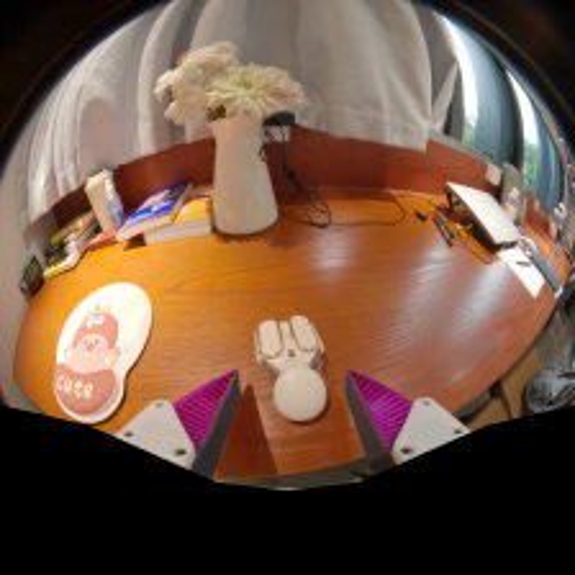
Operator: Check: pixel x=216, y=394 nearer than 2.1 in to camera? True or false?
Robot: False.
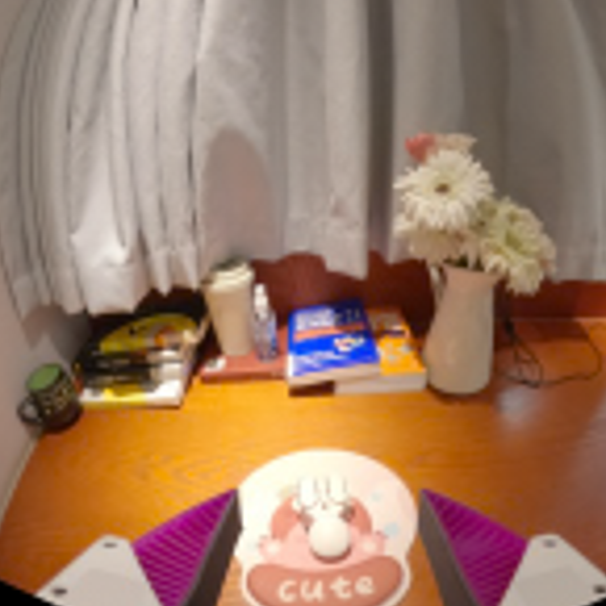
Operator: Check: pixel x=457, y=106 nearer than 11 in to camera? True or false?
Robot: False.
